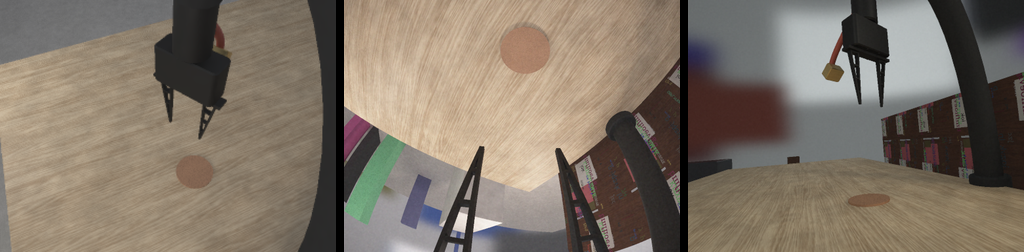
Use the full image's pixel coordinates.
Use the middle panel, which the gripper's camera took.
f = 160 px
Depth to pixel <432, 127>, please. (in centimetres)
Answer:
37.6
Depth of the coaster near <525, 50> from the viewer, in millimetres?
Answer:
246
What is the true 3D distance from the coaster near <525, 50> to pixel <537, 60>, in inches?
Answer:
1.1
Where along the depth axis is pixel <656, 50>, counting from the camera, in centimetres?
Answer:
20.9
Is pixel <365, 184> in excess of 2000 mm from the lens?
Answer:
no
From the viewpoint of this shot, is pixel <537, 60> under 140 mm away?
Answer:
no
